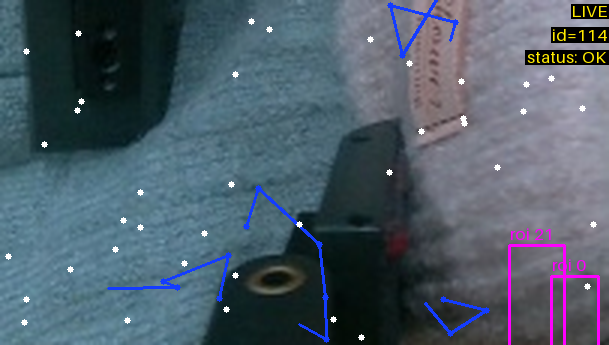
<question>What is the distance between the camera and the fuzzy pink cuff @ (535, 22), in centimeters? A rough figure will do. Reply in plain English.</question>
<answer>That's 8 cm.</answer>
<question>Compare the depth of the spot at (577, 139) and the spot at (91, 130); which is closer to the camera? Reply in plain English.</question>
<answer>That would be the spot at (577, 139).</answer>
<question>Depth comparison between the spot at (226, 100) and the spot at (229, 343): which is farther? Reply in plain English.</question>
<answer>It's the spot at (226, 100).</answer>
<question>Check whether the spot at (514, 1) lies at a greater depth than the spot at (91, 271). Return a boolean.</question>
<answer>false</answer>
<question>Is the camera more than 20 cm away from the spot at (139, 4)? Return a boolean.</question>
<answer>false</answer>
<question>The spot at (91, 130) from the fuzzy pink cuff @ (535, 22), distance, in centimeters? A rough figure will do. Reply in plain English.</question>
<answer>Roughly 9 cm in a straight line.</answer>
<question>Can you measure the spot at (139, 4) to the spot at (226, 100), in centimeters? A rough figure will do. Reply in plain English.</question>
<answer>Approximately 2 cm.</answer>
